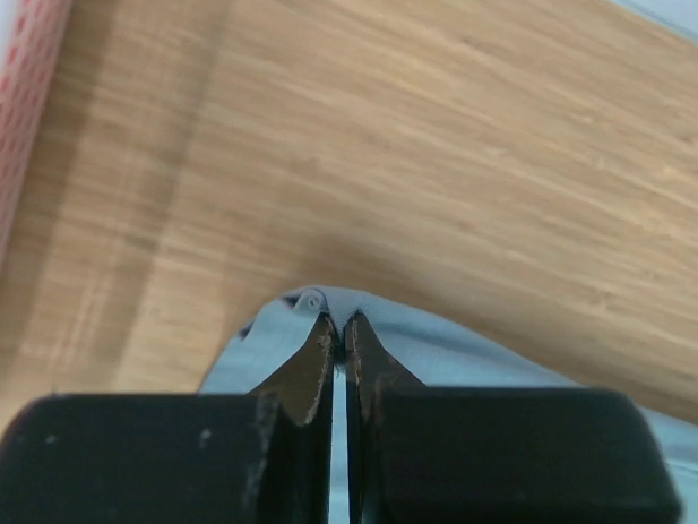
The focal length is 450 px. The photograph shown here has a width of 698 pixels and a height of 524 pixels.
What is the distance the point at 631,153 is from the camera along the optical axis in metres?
0.267

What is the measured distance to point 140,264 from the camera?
0.757 feet

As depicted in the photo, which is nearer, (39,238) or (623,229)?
(39,238)

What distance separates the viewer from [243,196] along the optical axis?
235mm

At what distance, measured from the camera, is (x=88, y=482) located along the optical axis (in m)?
0.030

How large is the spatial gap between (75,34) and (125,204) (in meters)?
0.083

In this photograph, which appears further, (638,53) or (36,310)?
(638,53)

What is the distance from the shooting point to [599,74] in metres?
0.259

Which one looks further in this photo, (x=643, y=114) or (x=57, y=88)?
(x=643, y=114)

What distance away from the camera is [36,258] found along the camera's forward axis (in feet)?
0.731

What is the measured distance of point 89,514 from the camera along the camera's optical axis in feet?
0.095

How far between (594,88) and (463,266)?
0.131 metres

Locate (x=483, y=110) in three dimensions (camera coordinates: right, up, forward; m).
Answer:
(0.076, 0.086, 0.250)

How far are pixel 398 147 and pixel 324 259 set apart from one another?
7.4 cm

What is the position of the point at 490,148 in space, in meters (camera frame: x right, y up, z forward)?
(0.081, 0.065, 0.253)

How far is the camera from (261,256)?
0.239 meters

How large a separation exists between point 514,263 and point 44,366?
10.38 inches

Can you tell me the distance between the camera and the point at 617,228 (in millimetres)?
271

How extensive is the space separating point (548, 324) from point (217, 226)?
20.3 cm

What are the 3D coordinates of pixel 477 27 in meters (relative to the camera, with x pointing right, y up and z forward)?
(0.072, 0.130, 0.245)

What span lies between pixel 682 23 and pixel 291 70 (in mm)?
236
